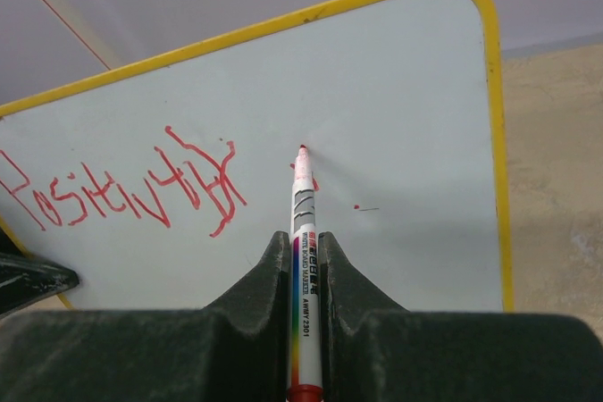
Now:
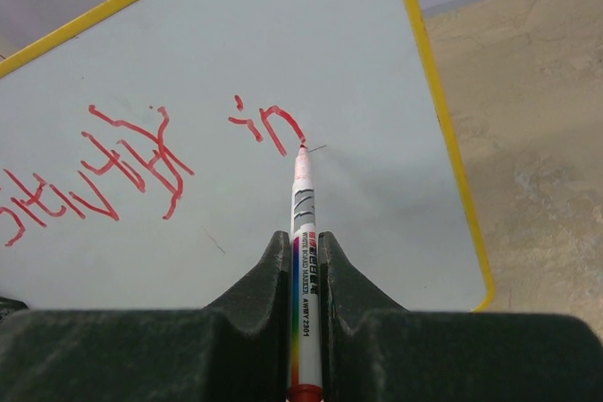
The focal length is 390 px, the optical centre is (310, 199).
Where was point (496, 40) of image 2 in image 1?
[567, 94]
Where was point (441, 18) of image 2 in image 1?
[512, 63]
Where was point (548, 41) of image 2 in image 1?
out of view
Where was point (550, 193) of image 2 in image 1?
out of view
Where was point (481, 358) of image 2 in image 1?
on the gripper
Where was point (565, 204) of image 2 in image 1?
out of view
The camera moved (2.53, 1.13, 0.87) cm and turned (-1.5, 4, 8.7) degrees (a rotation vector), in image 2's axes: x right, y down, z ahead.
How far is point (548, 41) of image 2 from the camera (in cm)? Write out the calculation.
Same point in image 1: out of view, so can't triangulate
Estimated depth ≈ 41.1 cm
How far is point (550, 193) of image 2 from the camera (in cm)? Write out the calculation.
Same point in image 1: out of view, so can't triangulate
Estimated depth ≈ 33.6 cm
